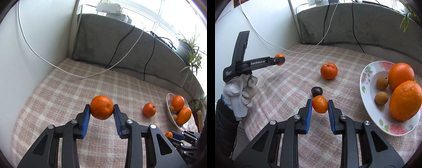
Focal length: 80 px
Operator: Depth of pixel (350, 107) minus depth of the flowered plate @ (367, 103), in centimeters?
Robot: 3.2
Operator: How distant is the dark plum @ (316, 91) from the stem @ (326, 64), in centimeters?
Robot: 6.5
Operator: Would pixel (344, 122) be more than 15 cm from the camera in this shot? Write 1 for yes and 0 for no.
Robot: 0
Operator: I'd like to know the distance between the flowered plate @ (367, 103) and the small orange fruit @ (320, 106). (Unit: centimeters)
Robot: 7.4
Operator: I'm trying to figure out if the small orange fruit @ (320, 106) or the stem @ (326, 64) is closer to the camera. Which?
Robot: small orange fruit
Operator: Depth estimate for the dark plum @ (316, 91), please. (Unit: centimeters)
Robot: 15.7
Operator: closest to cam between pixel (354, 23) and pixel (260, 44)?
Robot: pixel (354, 23)
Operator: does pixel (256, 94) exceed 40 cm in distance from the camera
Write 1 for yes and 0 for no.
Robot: 0
